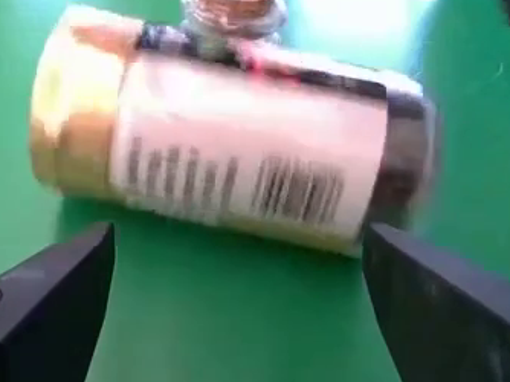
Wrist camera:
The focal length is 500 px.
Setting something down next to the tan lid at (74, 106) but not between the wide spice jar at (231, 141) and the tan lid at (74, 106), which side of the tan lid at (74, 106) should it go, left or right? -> left
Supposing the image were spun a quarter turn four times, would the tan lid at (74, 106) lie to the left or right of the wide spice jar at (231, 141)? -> left
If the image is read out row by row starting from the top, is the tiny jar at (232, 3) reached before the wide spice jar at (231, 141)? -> yes
